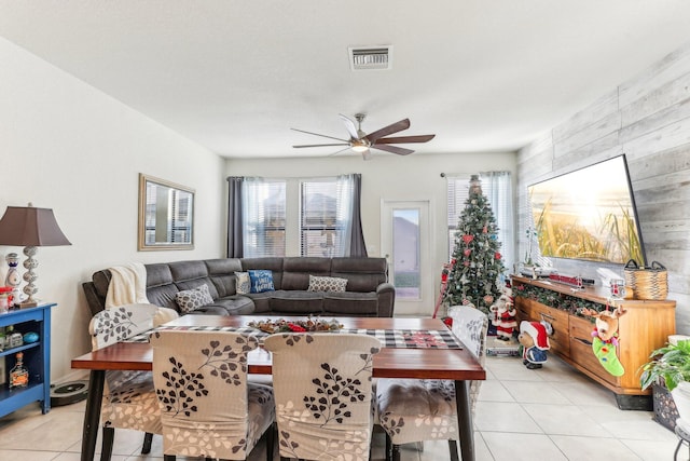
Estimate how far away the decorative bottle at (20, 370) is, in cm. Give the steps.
Endpoints: (19, 352), (19, 387)
Physical span: about 25.7 cm
Span in pixels = 387 - 352 = 35 px
Focal length: about 350 px
Distance from the camera = focal length * physical span / span in pixels = 350 * 25.7 / 35 = 257.0 cm
